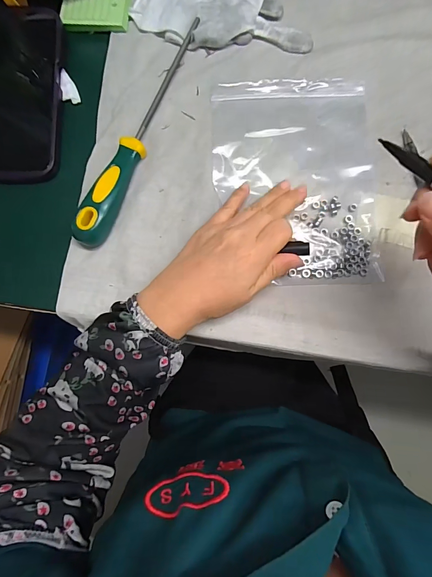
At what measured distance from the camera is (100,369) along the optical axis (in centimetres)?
23.8

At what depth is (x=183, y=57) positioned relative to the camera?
32.3 centimetres

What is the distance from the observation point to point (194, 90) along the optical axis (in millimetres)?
318

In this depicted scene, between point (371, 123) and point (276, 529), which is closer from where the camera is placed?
point (276, 529)

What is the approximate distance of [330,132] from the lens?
1.006 ft

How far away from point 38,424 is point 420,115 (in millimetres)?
430

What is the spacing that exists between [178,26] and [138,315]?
11.66 inches

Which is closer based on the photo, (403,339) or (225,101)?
(403,339)

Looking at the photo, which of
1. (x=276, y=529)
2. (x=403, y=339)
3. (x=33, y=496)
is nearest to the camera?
(x=276, y=529)

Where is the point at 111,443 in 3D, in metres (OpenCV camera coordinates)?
(-0.086, 0.127, 0.261)

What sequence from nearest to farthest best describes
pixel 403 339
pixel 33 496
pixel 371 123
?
pixel 33 496 < pixel 403 339 < pixel 371 123

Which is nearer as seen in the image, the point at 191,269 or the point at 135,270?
the point at 191,269

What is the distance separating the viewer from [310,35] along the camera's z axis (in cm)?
31.8

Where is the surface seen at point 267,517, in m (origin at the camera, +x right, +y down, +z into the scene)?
(0.029, 0.126, 0.175)

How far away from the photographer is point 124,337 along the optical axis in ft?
0.768

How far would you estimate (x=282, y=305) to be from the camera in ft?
0.936

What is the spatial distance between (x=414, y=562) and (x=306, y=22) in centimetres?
43.5

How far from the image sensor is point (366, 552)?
165mm

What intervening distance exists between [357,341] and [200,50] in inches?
12.79

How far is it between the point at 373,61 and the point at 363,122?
6.6 cm

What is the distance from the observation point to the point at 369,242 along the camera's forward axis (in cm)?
28.8

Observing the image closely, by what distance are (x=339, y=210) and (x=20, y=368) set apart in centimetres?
59.8

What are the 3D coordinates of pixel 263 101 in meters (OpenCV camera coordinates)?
(0.047, -0.184, 0.313)
